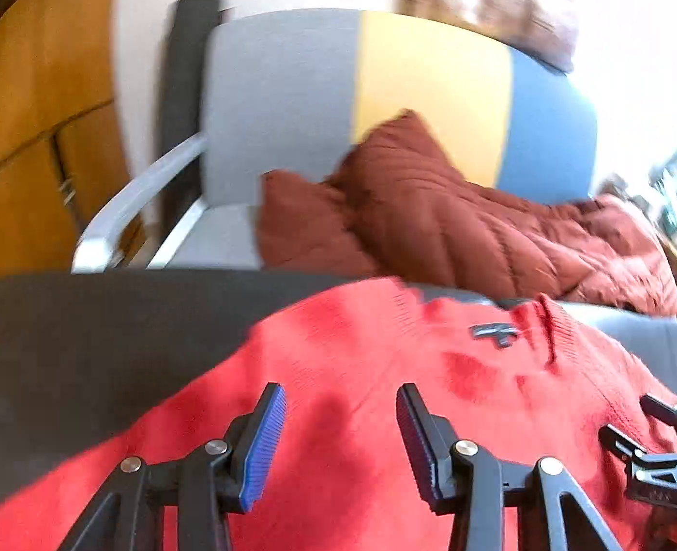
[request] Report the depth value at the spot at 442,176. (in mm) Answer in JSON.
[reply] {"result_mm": 480}
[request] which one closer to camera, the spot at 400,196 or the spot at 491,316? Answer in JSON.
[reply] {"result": "spot at 491,316"}
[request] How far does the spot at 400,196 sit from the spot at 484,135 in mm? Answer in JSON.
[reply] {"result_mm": 405}
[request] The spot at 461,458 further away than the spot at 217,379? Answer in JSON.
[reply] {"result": false}
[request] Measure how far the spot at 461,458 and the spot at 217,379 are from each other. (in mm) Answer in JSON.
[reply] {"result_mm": 137}
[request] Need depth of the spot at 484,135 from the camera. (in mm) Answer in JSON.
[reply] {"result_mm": 624}
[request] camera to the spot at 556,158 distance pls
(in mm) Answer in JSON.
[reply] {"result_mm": 623}
